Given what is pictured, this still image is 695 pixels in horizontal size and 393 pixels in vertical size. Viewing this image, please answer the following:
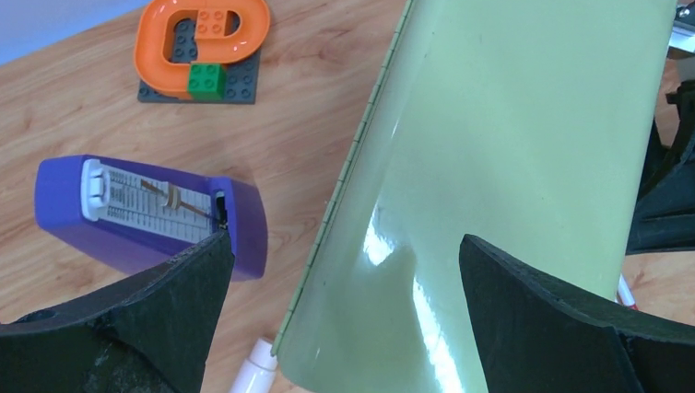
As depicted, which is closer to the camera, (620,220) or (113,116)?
(620,220)

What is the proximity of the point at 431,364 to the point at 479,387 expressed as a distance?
0.081 ft

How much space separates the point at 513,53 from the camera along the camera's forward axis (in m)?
0.213

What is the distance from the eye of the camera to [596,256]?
199mm

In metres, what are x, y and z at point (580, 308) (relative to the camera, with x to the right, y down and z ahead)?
(0.048, 0.023, 0.082)

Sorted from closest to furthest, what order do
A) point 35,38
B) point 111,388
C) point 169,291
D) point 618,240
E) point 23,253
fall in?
point 111,388 < point 169,291 < point 618,240 < point 23,253 < point 35,38

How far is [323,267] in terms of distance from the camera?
0.193 meters

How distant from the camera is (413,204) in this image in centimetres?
19.8

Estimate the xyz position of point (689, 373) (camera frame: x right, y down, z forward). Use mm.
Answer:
(45, 23, 51)

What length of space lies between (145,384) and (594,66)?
0.249m

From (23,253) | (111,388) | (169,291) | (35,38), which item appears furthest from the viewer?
(35,38)

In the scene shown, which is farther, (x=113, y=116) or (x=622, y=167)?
(x=113, y=116)

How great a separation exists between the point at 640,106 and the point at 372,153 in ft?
0.494

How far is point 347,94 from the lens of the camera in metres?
0.425

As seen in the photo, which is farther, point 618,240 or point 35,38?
point 35,38

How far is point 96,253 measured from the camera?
0.820ft

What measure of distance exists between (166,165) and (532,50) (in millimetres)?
357

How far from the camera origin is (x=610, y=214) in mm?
204

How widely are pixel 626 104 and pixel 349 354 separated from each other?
19.7 cm

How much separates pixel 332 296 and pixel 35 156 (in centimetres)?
42.1

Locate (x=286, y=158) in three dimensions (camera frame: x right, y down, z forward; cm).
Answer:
(-6.3, -3.9, 41.2)

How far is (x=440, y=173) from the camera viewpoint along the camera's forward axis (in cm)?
20.1

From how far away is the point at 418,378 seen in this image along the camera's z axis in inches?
7.10
